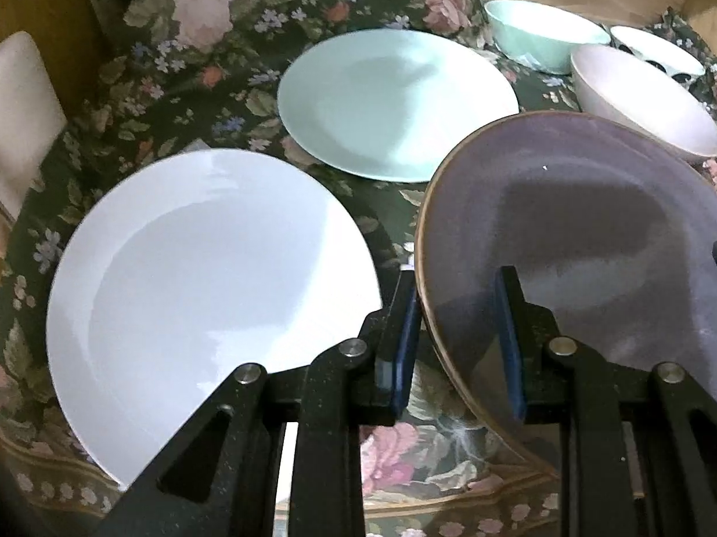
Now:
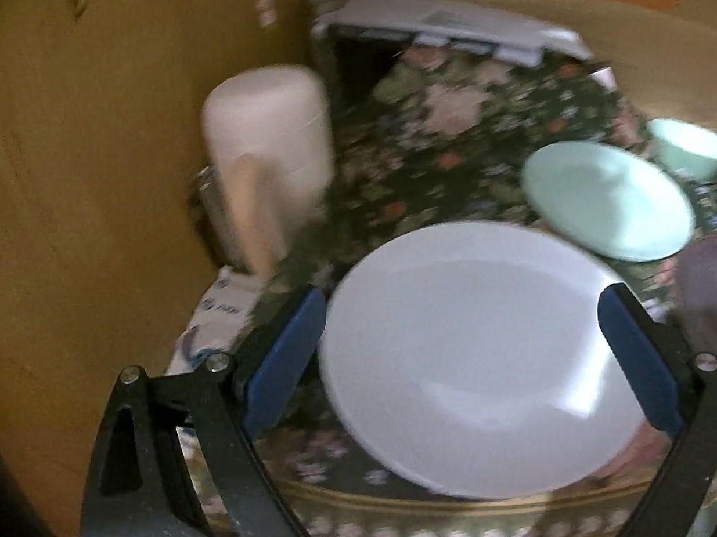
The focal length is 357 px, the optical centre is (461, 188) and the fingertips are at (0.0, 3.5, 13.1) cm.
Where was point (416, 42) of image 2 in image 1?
out of view
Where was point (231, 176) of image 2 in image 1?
out of view
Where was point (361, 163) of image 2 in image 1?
[122, 100]
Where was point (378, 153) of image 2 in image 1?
[138, 84]
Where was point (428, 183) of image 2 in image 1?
[180, 109]
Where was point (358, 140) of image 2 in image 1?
[121, 74]
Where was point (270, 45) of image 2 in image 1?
[29, 8]
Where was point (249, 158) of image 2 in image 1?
out of view
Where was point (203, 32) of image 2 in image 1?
out of view
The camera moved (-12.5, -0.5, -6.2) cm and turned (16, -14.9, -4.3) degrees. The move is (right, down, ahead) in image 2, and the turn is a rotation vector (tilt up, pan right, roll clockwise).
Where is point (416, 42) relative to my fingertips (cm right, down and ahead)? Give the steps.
Match in image 1: out of view, so can't triangulate
Estimated depth ≈ 30.7 cm
Right of the camera ≈ -4.2 cm
Down from the camera ≈ -13.4 cm
Offset = (right, down, depth) - fingertips = (-4.2, -13.4, 30.7) - (0.0, 3.5, 13.1) = (-4.2, -16.9, 17.6) cm
Is that point where the fingertips would close? no
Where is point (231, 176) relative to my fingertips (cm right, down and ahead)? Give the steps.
Match in image 1: out of view, so can't triangulate
Estimated depth ≈ 15.3 cm
Right of the camera ≈ -11.6 cm
Down from the camera ≈ -0.6 cm
Offset = (right, down, depth) - fingertips = (-11.6, -0.6, 15.3) - (0.0, 3.5, 13.1) = (-11.6, -4.1, 2.2) cm
Is that point where the fingertips would close? no
